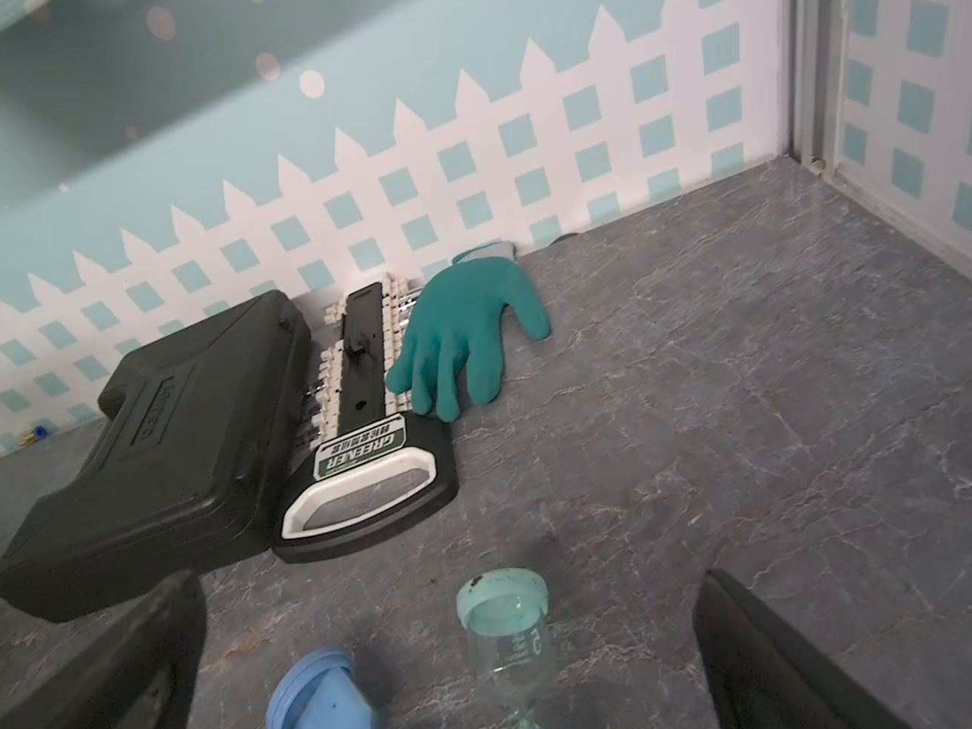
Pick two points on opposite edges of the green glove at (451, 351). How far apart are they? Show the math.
True span ≈ 14.2 cm
Opposite edges: (412, 398), (522, 269)
Span in pixels = √((522 − 412)² + (398 − 269)²) = 170 px
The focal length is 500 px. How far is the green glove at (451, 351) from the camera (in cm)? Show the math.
Distance = focal length × true span / span in pixels = 500 × 14.2 / 170 = 41.8 cm
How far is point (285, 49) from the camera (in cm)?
41.8
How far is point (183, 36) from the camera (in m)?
0.41
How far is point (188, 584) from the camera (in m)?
0.09
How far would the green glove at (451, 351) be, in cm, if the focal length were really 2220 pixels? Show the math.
Distance = focal length × true span / span in pixels = 2220 × 14.2 / 170 = 185.4 cm
